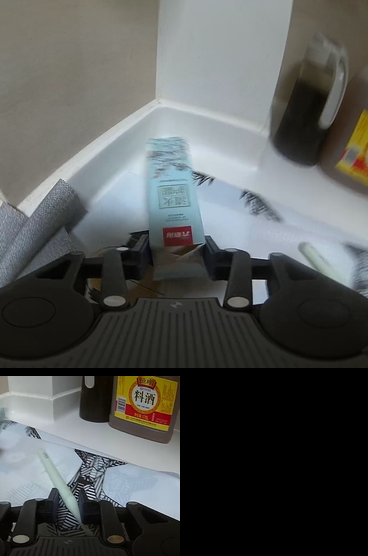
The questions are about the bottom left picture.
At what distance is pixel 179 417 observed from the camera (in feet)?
1.110

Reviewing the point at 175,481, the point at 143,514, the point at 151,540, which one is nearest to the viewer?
the point at 151,540

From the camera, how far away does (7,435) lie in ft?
0.843

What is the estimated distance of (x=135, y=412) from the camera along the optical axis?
0.285 meters

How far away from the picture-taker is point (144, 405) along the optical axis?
0.269 metres

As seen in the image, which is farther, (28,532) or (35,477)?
(35,477)

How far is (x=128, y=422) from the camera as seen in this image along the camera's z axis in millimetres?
305

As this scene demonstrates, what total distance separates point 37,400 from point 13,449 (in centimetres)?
15.7

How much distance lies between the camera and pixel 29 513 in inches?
2.97

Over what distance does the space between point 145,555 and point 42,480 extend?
14.8cm

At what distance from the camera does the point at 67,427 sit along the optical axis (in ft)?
1.073

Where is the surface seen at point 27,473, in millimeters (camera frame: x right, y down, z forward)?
(-75, 10, 185)

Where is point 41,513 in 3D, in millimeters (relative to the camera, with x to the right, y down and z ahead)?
(-27, 28, 87)

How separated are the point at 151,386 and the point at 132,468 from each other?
0.536 feet

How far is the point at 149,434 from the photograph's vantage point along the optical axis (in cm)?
29.8

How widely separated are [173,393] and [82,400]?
0.658 ft

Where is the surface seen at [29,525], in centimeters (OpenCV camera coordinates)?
(-2.6, 2.7, 6.6)

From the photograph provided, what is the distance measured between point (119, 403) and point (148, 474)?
0.571 ft

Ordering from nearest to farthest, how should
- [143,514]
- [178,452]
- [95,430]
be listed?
[143,514], [178,452], [95,430]

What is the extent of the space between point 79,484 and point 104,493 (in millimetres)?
27

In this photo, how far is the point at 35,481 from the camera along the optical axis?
0.577 feet

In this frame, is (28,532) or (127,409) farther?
(127,409)

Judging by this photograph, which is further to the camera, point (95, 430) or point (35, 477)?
point (95, 430)
